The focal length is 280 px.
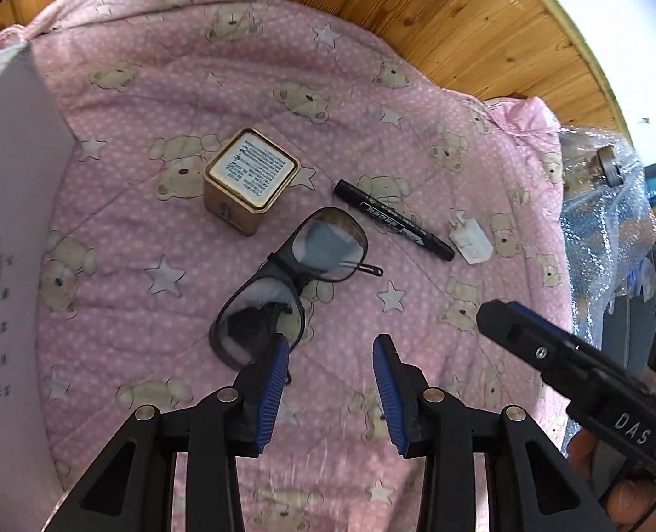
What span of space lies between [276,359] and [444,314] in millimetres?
205

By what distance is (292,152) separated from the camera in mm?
216

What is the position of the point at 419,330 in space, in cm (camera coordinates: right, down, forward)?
(8.2, 5.8, 24.0)

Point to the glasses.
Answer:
(283, 278)

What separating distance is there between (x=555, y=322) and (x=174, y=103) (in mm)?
564

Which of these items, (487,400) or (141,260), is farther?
(487,400)

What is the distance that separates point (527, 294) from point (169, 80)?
47.1 cm

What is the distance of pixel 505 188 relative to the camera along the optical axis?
0.320 metres

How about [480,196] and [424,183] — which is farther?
[480,196]

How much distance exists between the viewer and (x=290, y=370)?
0.192m

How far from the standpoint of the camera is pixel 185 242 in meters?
0.176

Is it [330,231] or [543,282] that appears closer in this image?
[330,231]

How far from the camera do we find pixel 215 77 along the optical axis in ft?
0.635

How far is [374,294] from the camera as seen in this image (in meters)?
0.228

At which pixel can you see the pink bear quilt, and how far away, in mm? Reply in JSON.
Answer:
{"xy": [191, 72], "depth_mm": 186}

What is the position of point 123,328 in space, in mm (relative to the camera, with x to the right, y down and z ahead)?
(-137, 42, 150)

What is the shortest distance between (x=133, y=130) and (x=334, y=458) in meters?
0.309

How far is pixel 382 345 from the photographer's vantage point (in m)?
0.109

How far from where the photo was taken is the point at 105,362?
0.460 ft
